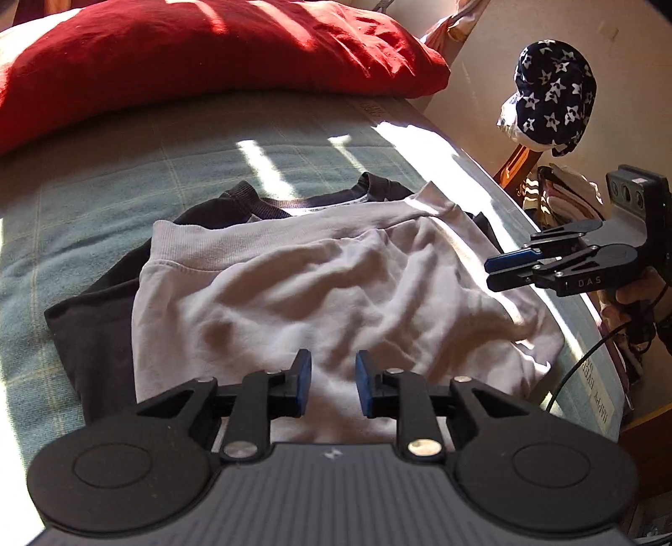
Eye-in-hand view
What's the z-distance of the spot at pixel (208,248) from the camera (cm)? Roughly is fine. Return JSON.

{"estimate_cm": 17}

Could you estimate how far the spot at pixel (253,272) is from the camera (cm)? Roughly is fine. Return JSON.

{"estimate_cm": 17}

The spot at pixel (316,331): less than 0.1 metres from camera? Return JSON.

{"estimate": false}

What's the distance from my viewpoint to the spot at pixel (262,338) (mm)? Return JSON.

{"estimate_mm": 154}

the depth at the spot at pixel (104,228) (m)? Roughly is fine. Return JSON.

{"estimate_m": 0.18}

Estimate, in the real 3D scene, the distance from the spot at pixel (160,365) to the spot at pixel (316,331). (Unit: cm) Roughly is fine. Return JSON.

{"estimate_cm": 8}

